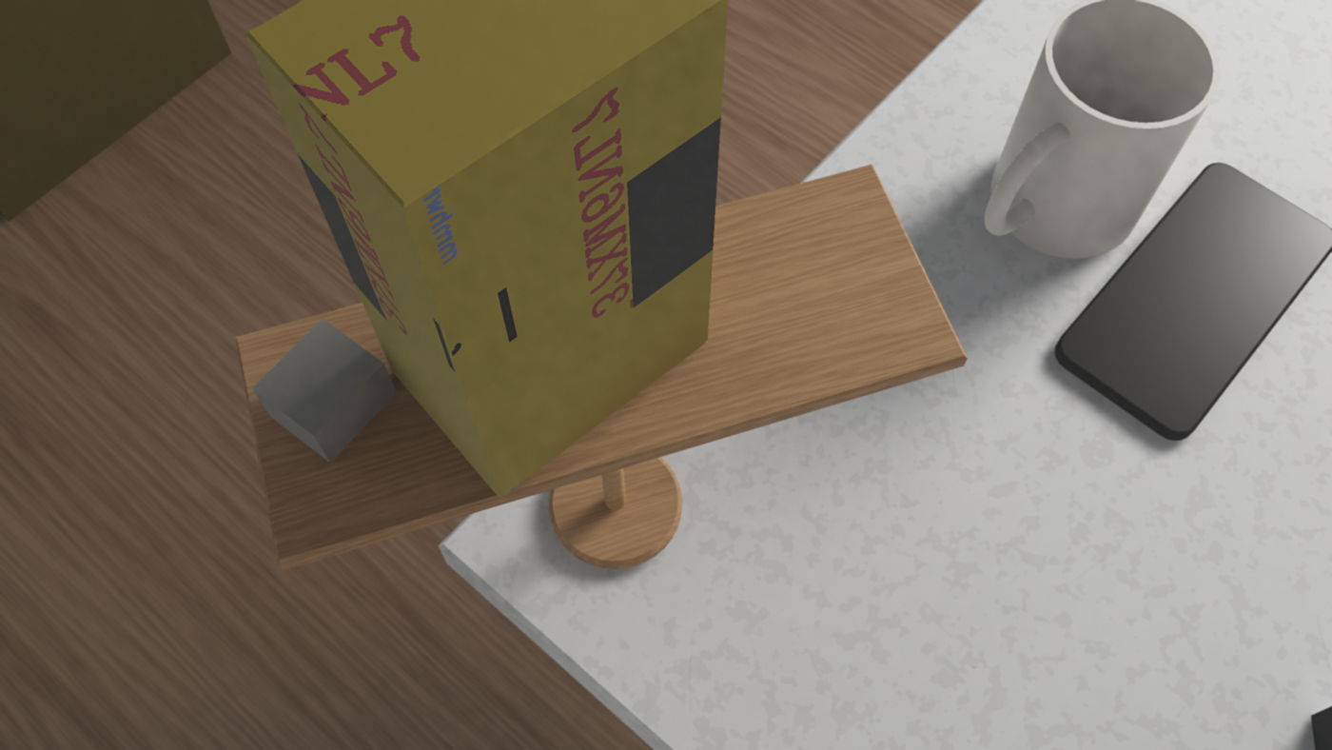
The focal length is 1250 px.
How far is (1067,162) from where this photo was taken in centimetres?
59.1

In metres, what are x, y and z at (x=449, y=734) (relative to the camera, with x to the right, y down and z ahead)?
(-0.238, 0.395, 1.369)

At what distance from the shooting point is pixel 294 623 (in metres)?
1.43

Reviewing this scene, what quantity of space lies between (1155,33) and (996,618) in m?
0.29

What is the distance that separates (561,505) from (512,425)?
0.667 ft

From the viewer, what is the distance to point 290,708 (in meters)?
1.38

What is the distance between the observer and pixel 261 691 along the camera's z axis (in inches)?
54.75

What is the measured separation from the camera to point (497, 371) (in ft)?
1.15

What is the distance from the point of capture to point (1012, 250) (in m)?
0.65

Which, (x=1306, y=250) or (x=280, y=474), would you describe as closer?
(x=280, y=474)

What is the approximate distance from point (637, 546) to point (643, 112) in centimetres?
30.4

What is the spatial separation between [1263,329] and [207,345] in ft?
4.29

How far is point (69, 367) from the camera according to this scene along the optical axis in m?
1.57

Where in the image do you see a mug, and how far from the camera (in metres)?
[1093, 148], 0.574 metres

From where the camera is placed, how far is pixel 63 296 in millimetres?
1621

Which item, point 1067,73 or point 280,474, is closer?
point 280,474

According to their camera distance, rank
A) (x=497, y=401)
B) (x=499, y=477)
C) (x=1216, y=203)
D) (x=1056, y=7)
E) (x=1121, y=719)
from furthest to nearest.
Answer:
(x=1056, y=7)
(x=1216, y=203)
(x=1121, y=719)
(x=499, y=477)
(x=497, y=401)

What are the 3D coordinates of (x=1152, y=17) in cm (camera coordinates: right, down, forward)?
(23.2, -17.0, 59.3)

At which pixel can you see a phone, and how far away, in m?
(1195, 300), 0.631 m
